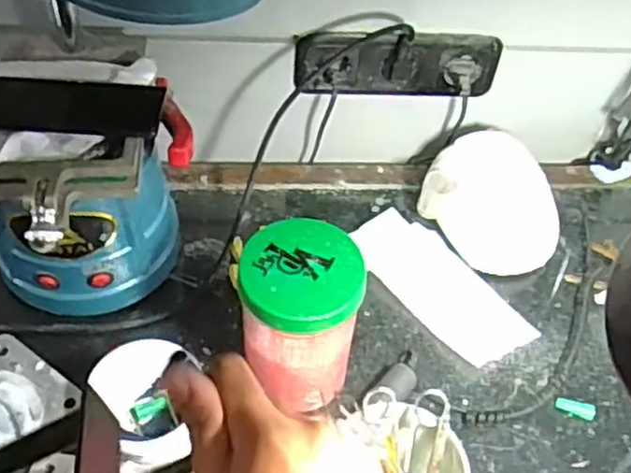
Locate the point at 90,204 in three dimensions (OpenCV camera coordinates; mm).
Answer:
(-185, -27, 587)

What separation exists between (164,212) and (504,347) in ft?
1.15

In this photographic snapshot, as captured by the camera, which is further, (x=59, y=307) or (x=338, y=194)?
(x=338, y=194)

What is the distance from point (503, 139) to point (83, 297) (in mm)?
455

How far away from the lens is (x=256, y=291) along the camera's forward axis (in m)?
0.52

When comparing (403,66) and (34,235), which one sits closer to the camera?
(34,235)

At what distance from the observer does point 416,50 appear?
0.75m

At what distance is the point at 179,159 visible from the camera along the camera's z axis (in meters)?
0.60

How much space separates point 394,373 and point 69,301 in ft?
1.01

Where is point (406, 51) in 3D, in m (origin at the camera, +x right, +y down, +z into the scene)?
(0.093, -0.189, 0.728)

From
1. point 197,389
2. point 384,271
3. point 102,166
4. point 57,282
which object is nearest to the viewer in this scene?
point 197,389

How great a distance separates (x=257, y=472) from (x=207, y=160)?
576 millimetres

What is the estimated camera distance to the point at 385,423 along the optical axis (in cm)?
53.1

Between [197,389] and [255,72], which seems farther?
[255,72]

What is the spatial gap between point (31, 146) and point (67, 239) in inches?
3.26

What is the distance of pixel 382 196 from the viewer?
80.5 cm

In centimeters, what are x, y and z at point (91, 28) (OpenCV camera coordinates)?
(-22.0, -20.4, 69.9)

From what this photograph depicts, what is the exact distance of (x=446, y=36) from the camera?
73.9 centimetres

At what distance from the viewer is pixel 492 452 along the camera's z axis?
619mm

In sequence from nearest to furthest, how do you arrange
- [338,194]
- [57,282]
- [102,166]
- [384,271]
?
[102,166]
[57,282]
[384,271]
[338,194]

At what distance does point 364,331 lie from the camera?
0.69 metres

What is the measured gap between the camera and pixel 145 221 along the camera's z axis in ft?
2.12

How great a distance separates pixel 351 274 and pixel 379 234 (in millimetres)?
224
